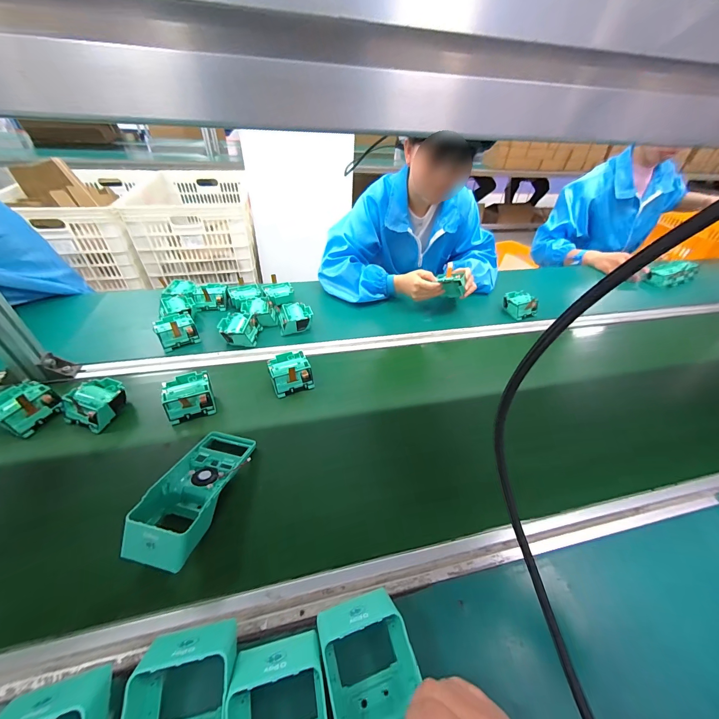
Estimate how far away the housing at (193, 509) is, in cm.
43.4
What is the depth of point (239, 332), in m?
0.67
